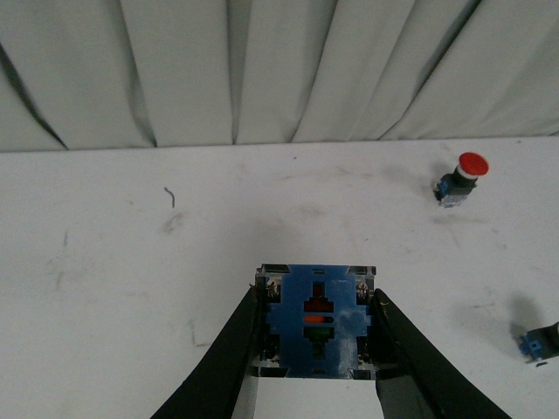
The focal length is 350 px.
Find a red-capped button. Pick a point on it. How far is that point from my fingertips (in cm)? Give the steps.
Where the fingertips would meet: pixel (310, 287), depth ≈ 10.2 cm
Red-capped button: pixel (474, 165), depth ≈ 43.6 cm
Forward = object depth − fingertip depth = 43.6 − 10.2 = 33.4 cm
Right of the fingertips ≈ 23.6 cm
Down from the fingertips ≈ -8.3 cm
Distance = √(forward² + right² + down²) = √(33.4² + 23.6² + (-8.3)²) = 41.7 cm
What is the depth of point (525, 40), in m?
0.400
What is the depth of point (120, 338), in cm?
34.4
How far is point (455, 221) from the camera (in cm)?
47.6
